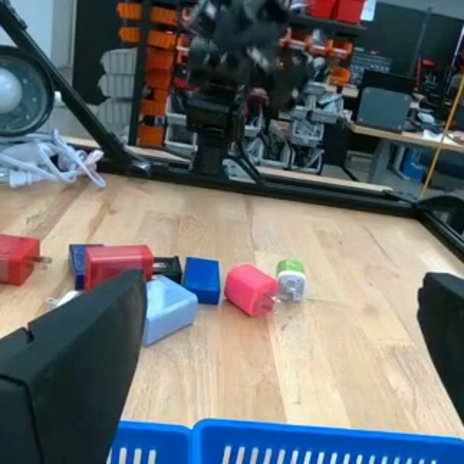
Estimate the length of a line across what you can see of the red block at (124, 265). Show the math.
Physical size ≈ 5.6 cm
Endpoints: (86, 268), (152, 264)
Apparent size = √((152 − 86)² + (268 − 264)²) = 66 px
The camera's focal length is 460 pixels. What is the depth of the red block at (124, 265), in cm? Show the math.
Distance from the camera = focal length × physical size / apparent size = 460 × 5.6 / 66 = 39.0 cm
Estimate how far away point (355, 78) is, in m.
2.351
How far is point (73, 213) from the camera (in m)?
0.578
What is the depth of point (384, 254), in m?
0.622
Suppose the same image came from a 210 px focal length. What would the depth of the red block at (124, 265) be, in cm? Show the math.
Distance from the camera = focal length × physical size / apparent size = 210 × 5.6 / 66 = 17.8 cm
